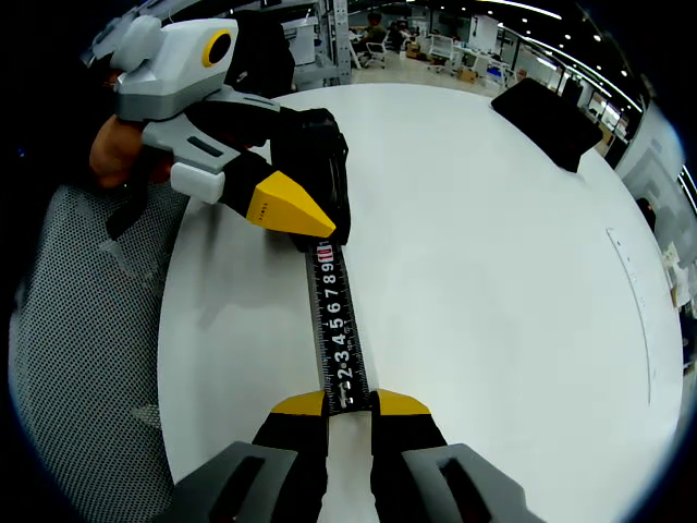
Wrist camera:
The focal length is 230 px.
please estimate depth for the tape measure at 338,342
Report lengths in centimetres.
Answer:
Around 11.6 cm.
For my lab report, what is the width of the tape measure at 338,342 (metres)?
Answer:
I'd say 0.022 m.
